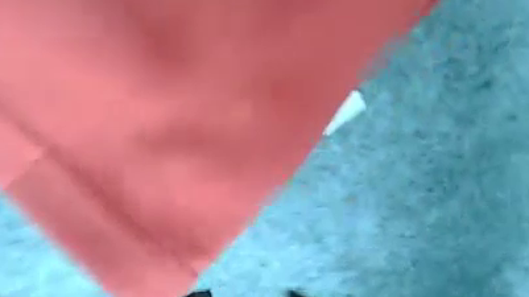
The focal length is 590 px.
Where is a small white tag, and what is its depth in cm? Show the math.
Pixel: (347, 111)
Opposite edges: (324, 134), (362, 96)
Apparent size = √((362 − 324)² + (134 − 96)²) = 54 px
Physical size ≈ 1.5 cm
Depth = focal length × physical size ÷ apparent size = 590 × 1.5 ÷ 54 = 16.4 cm
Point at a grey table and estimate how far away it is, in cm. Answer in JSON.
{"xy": [528, 206], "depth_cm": 19.7}
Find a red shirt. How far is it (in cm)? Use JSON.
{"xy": [158, 61], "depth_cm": 16.1}
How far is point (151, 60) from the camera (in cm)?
16.1
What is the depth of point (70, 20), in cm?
15.4
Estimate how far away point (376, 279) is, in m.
0.205
